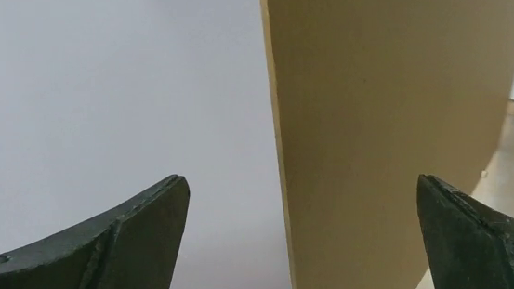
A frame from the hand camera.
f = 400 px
How far ahead along the tool axis is the brown backing board seen at <395, 24> from the TCP? Answer in a sentence. Projected onto the approach axis, the distance from the fingertips to the brown backing board seen at <395, 24> comes to 55 millimetres.
To grab the brown backing board seen at <395, 24>, do I steer left or right? Answer in a sentence. Relative to my fingers, the brown backing board seen at <395, 24> is on my right.
